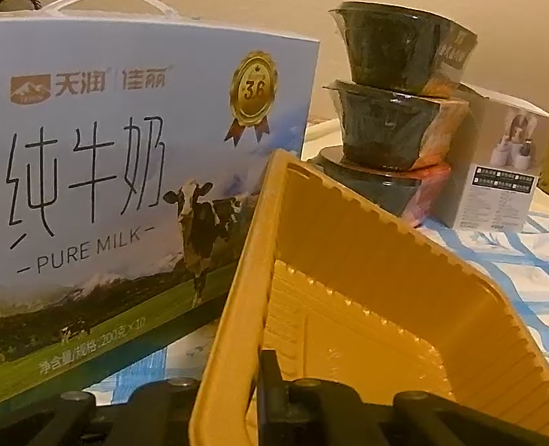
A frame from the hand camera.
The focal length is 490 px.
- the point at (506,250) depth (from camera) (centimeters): 58.5
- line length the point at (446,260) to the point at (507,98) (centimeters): 38.5
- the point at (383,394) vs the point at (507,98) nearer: point at (383,394)
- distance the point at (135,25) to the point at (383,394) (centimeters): 24.1
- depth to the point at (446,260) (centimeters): 34.9
